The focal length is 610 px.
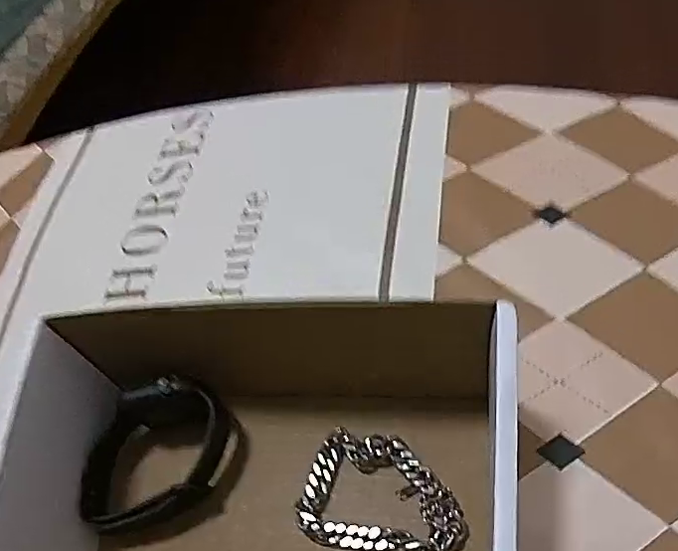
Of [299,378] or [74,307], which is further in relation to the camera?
[74,307]

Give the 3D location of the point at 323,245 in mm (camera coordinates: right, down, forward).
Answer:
(-8, -15, 299)

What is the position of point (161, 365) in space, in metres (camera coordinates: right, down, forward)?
(-0.072, 0.033, 0.240)

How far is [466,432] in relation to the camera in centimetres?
22.7

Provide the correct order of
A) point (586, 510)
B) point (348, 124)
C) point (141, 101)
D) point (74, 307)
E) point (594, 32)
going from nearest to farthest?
point (586, 510)
point (74, 307)
point (348, 124)
point (594, 32)
point (141, 101)

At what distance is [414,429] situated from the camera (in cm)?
23.2

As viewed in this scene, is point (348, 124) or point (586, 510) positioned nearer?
point (586, 510)

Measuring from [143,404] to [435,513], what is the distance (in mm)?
124

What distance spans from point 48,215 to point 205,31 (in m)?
1.12

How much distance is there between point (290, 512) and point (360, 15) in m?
1.22

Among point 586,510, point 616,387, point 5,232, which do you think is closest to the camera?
point 586,510

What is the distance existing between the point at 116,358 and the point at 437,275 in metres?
0.14

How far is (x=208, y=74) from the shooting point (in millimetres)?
1227

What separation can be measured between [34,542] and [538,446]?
7.90 inches

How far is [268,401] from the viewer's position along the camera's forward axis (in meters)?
0.25

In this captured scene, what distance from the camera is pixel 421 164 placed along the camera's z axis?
318 mm

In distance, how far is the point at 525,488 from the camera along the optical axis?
0.21m

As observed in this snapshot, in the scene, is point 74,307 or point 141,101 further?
point 141,101

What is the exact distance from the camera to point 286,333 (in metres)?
0.21

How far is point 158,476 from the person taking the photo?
0.25 meters

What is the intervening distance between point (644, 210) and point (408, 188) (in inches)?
4.65

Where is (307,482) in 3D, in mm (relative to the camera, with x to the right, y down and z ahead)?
(-14, 79, 227)

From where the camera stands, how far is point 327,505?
223 millimetres
